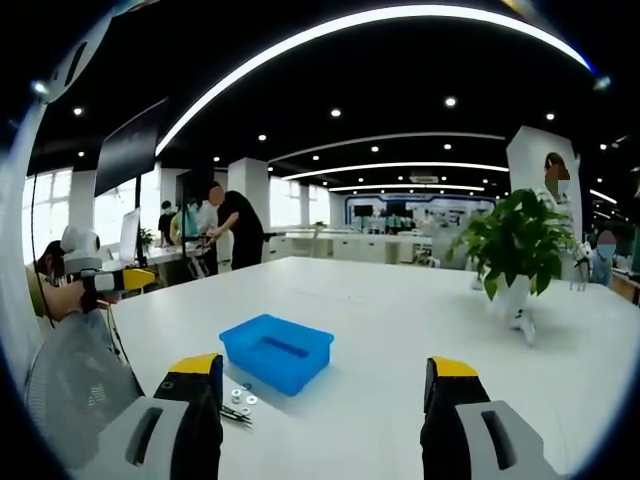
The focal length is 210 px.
Query: More than 80cm between the camera and the container at (277,351)?
[1] Yes [2] No
Result: [2] No
Query: Could you check which is nearer to the camera, the surface at (330,204) or the surface at (337,409)?
[1] the surface at (337,409) [2] the surface at (330,204)
Result: [1] the surface at (337,409)
Query: How far do you reckon the washers at (236,393) is from the container at (277,351)?
[1] 6cm [2] 13cm
Result: [2] 13cm
Query: Depth estimate for the washers at (236,393), please.
[1] 14cm [2] 25cm
Result: [2] 25cm
Query: How far away from the viewer does the surface at (266,382) sit?
[1] 28cm [2] 58cm
Result: [1] 28cm
Query: I need to know which is nearer the camera, the surface at (481,185) or the surface at (265,275).
[1] the surface at (265,275) [2] the surface at (481,185)
Result: [1] the surface at (265,275)
